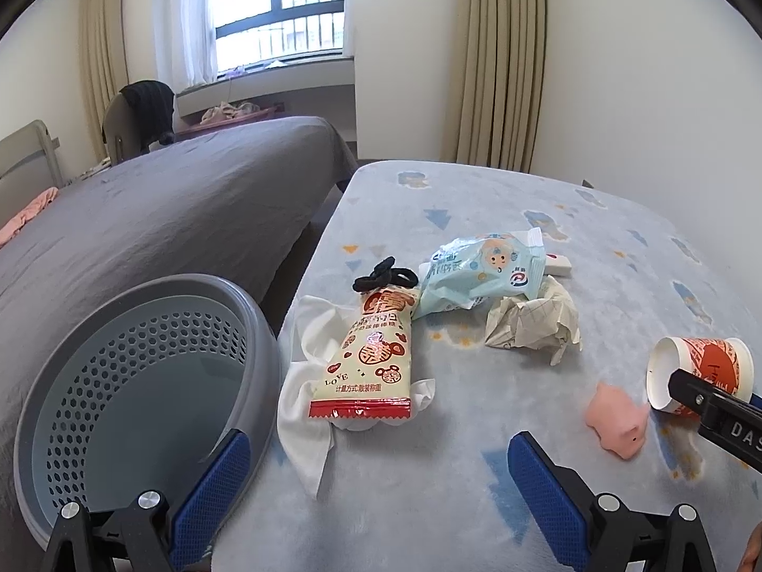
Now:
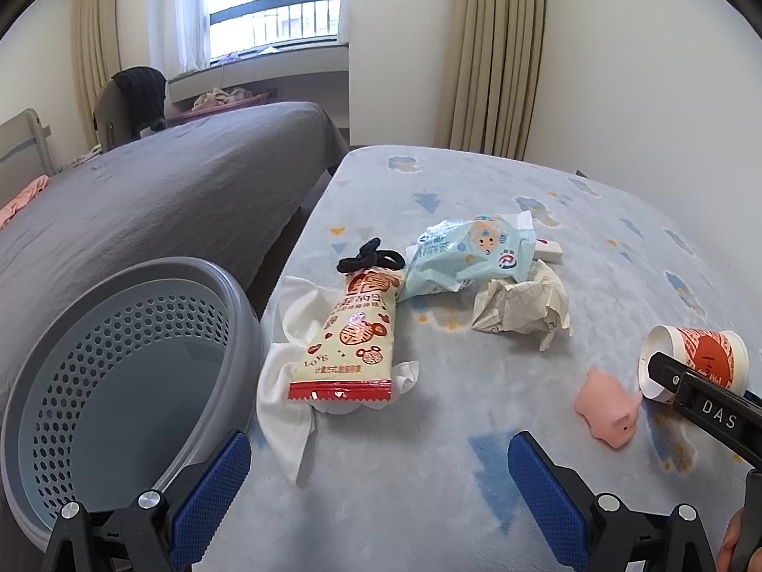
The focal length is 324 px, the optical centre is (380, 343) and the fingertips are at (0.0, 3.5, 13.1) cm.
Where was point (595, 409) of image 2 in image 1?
[604, 421]
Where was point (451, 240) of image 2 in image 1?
[464, 258]
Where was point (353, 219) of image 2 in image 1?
[365, 237]
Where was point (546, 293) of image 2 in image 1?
[556, 309]
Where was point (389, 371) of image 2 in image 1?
[408, 390]
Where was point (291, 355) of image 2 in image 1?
[310, 373]
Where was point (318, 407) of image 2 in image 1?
[338, 424]
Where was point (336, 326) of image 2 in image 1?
[355, 345]
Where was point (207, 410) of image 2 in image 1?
[228, 427]
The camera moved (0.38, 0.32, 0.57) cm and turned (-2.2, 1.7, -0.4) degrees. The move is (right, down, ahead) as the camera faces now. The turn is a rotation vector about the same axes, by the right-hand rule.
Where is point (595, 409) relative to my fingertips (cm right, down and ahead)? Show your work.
Match in image 1: (604, 421)
Lens distortion: too large to triangulate
Depth by eye: about 15.8 cm
Right of the camera: about 12.7 cm
Down from the camera: about 3.9 cm
From the fingertips = (right, down, depth) - fingertips = (12.7, 3.9, 15.8) - (0.0, 3.5, 13.1) = (12.7, 0.4, 2.7) cm
Between the fingers? no
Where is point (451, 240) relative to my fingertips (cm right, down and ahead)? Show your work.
Match in image 1: (464, 258)
Lens distortion: small
With the camera's turn undone = (464, 258) rotated by (2.2, -1.7, 0.4) degrees = (455, 246)
Parallax in y = 246 - 240 = 6 px, too small to triangulate
Depth by eye: about 21.0 cm
Right of the camera: about 4.8 cm
Down from the camera: about -7.0 cm
From the fingertips = (right, down, depth) - fingertips = (4.8, -7.0, 21.0) - (0.0, 3.5, 13.1) = (4.8, -10.5, 7.9) cm
Between the fingers? no
